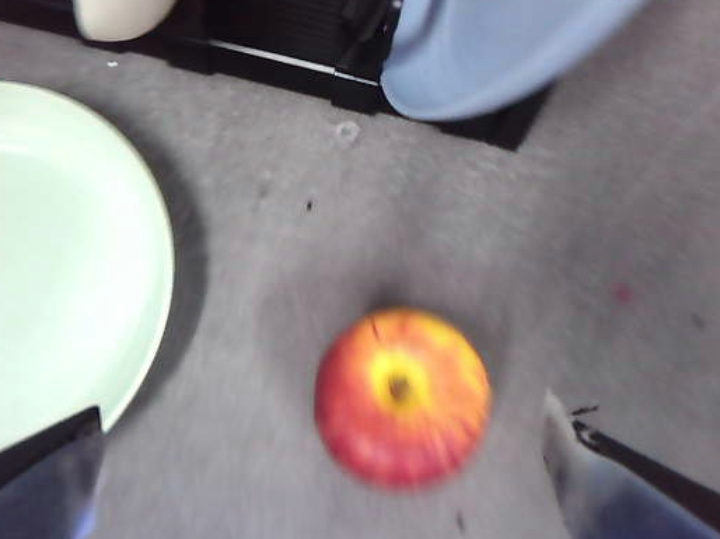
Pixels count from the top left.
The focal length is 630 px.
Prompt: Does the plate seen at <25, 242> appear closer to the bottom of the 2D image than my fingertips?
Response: no

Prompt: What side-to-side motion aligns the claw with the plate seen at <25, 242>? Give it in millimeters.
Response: left 151 mm

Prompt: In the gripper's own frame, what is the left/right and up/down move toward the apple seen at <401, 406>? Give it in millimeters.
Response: right 27 mm, then down 51 mm

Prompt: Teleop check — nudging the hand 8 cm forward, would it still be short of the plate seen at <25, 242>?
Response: yes

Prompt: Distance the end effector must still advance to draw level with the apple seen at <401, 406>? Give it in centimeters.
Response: about 9.3 cm

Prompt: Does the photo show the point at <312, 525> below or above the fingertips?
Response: below

